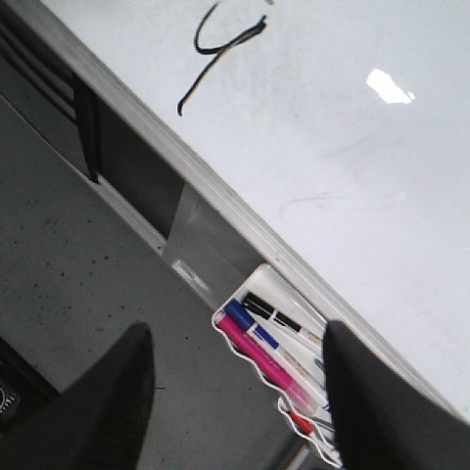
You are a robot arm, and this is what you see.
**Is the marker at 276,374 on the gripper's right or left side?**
Right.

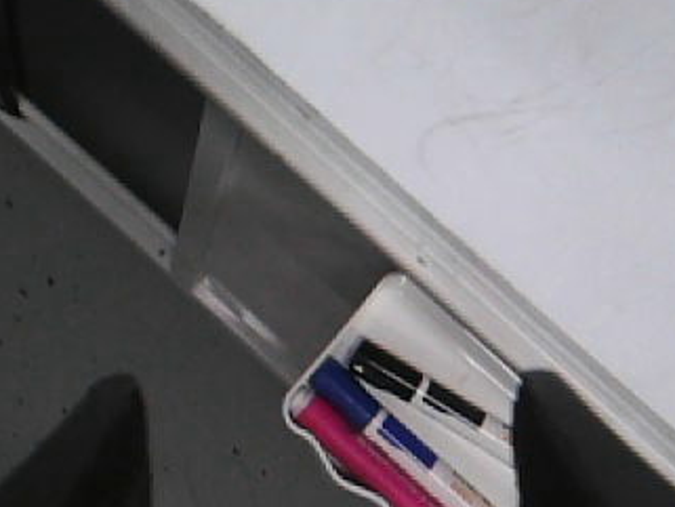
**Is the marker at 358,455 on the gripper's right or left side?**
Right.

